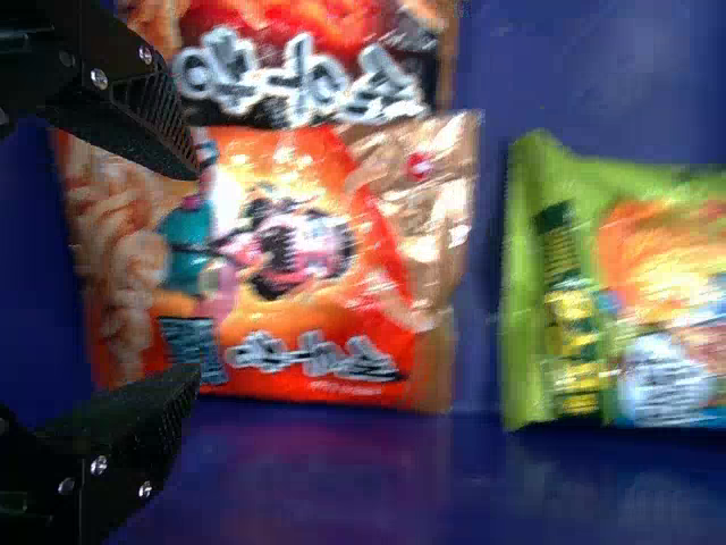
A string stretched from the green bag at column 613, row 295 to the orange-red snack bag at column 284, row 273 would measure 6.5 inches.
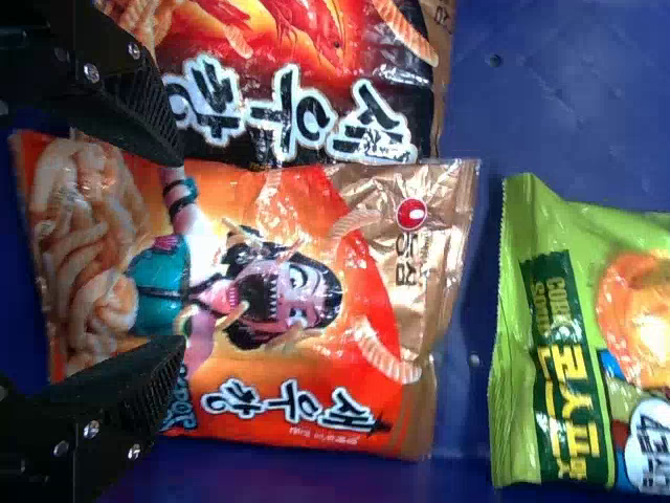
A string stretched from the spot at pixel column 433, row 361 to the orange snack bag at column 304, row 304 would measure 3.1 inches.
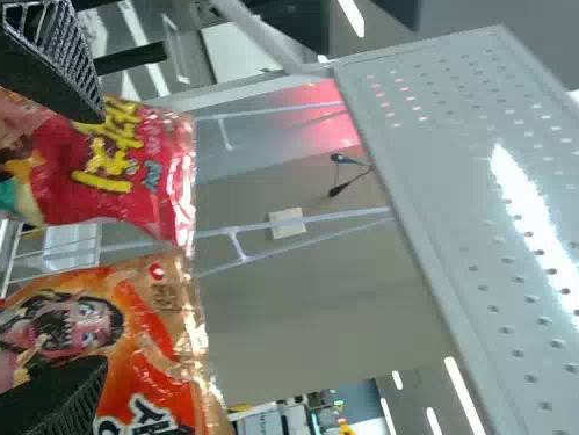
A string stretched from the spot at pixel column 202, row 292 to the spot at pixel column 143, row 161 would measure 47.9 inches.
